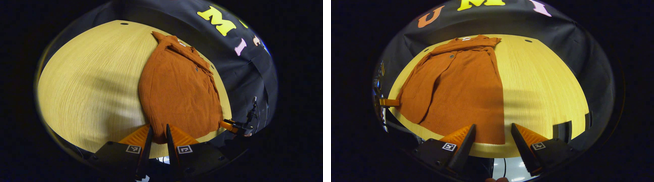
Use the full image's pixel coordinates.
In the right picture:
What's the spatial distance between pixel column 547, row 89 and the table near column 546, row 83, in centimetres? 2.5
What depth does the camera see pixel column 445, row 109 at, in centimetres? 17.1
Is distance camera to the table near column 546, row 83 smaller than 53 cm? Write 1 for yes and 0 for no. 1
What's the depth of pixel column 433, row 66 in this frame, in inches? 10.3
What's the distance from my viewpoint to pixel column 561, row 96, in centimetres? 18.8
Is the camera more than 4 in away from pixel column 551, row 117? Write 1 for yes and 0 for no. 1
